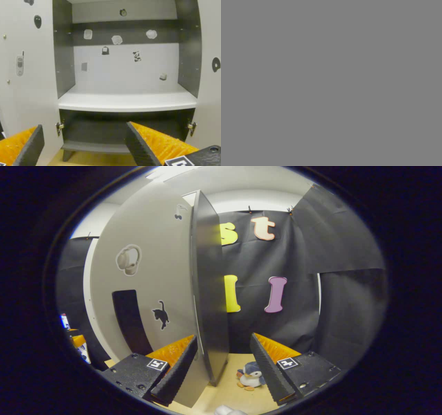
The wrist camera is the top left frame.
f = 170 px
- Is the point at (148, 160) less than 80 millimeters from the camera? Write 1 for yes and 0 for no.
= 0
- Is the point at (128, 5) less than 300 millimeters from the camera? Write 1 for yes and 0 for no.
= 0
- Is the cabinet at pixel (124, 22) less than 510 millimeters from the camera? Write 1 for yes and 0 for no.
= 0
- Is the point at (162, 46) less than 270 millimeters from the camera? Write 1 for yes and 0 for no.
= 0
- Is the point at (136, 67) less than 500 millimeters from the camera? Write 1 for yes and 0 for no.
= 0
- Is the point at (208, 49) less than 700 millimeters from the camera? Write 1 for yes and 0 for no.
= 1
